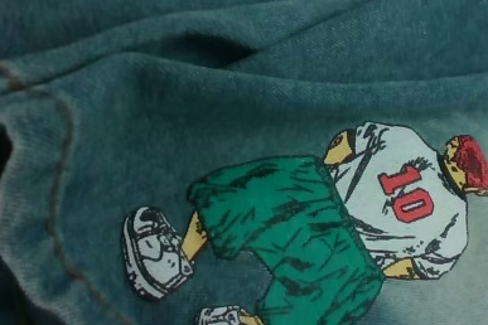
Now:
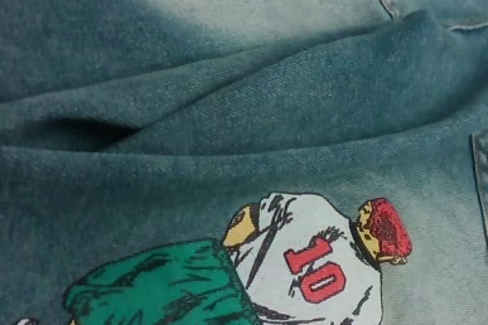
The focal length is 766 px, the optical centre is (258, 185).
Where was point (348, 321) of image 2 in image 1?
[436, 242]
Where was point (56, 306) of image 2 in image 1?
[180, 198]
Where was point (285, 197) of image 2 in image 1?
[379, 126]
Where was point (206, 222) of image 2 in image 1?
[308, 141]
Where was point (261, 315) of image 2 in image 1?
[358, 227]
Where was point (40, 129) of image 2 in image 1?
[173, 42]
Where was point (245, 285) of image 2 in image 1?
[343, 199]
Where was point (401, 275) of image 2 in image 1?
[486, 206]
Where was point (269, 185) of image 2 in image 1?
[365, 114]
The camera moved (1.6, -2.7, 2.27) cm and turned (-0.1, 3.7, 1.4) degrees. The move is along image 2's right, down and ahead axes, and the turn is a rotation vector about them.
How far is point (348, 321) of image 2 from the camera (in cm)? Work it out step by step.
Match in image 1: (436, 242)
Lens distortion: small
Corrected for the turn = (436, 242) rotated by (0.1, -3.7, -1.4) degrees = (386, 236)
Parallax in y = 236 - 321 = -85 px
Pixels from centre = 236 - 185 = 51 px
Depth = (focal length * move down - pixels from centre * move ahead) / parallax = (766 * (-2.7) - 51 * 2.27) / (-85) = (-2068.2 - 115.77) / (-85) = -2183.97 / (-85) = 25.7 cm
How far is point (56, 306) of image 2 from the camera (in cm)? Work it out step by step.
Match in image 1: (180, 198)
Lens distortion: small
Corrected for the turn = (180, 198) rotated by (0.1, -3.7, -1.4) degrees = (130, 199)
Parallax in y = 199 - 306 = -107 px
Pixels from centre = 199 - 185 = 14 px
Depth = (focal length * move down - pixels from centre * move ahead) / parallax = (766 * (-2.7) - 14 * 2.27) / (-107) = (-2068.2 - 31.78) / (-107) = -2099.98 / (-107) = 19.6 cm
